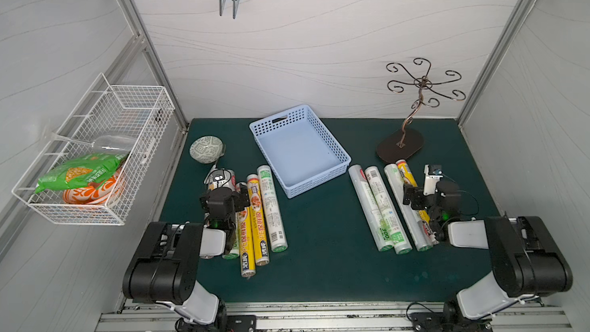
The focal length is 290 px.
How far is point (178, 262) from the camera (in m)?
0.467
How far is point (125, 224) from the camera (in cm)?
60.2
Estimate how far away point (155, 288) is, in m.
0.445
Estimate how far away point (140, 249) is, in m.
0.480
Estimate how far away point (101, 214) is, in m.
0.572
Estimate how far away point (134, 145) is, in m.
0.638
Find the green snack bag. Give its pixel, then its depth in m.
(89, 170), 0.554 m
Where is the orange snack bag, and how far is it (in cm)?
(95, 193), 63.5 cm
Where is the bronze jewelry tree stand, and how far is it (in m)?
(402, 143), 1.134 m
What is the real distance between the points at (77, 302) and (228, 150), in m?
0.610
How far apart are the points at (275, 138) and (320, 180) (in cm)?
27.7
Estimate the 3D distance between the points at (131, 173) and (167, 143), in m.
0.590
